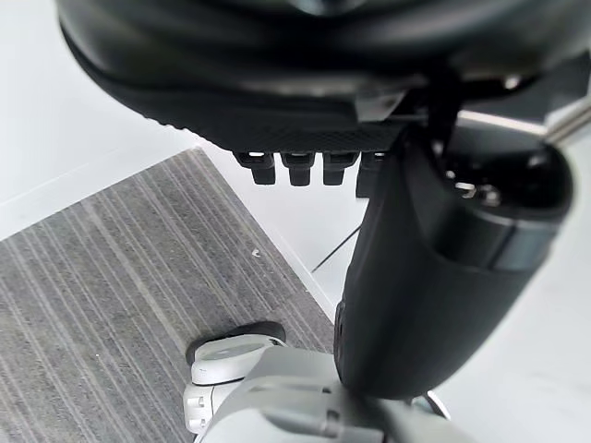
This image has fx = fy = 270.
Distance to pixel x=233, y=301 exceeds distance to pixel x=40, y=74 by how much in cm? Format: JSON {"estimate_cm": 23.8}
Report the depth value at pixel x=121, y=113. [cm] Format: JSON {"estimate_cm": 48.3}
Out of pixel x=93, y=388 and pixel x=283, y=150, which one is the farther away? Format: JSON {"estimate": "pixel x=93, y=388"}
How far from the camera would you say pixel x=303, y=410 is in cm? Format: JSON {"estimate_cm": 9.2}
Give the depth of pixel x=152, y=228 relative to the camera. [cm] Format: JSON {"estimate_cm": 60.4}
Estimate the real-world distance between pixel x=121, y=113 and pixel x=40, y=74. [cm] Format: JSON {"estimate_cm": 12.8}
